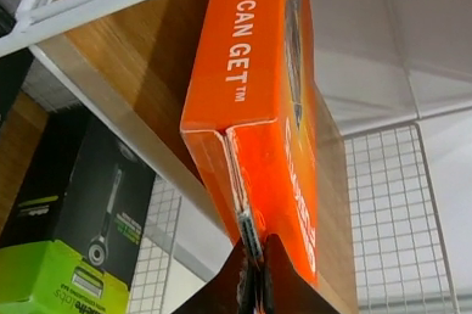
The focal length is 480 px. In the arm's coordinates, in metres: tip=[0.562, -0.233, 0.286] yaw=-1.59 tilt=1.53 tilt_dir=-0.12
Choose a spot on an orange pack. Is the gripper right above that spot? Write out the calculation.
Orange pack: at (247, 119)
Spot straight below the gripper: (255, 245)
Gap right in the picture ≈ -0.046 m
Gap up in the picture ≈ 0.008 m
Picture right, in the arm's axes = (cos(yaw), sin(yaw)) = (cos(-1.59), sin(-1.59)) = (-0.019, -1.000)
Picture up, in the arm's axes = (-sin(yaw), cos(yaw)) = (1.000, -0.019)
Move = gap right × picture right + gap up × picture up = -0.046 × (-0.019, -1.000) + 0.008 × (1.000, -0.019) = (0.009, 0.046) m
Goal = tip + move = (0.562, -0.233) + (0.009, 0.046) = (0.571, -0.187) m
Length of the move = √(0.009² + 0.046²) = 0.047 m
Lined up (within 0.02 m)? 0.047 ≥ 0.02, so no
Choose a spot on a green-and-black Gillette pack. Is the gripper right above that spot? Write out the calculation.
Green-and-black Gillette pack: at (66, 256)
Spot straight below the gripper: (255, 245)
Gap right in the picture ≈ 0.114 m (measured parallel to the ground, though from here the point appears left of the landing spot)
Gap up in the picture ≈ 0.082 m (measured parallel to the ground, though from here the point appears below the landing spot)
Picture right, in the arm's axes = (cos(yaw), sin(yaw)) = (cos(-1.59), sin(-1.59)) = (-0.019, -1.000)
Picture up, in the arm's axes = (-sin(yaw), cos(yaw)) = (1.000, -0.019)
Move = gap right × picture right + gap up × picture up = 0.114 × (-0.019, -1.000) + 0.082 × (1.000, -0.019) = (0.080, -0.116) m
Goal = tip + move = (0.562, -0.233) + (0.080, -0.116) = (0.642, -0.349) m
Length of the move = √(0.080² + (-0.116)²) = 0.141 m
Lined up (within 0.02 m)? 0.141 ≥ 0.02, so no
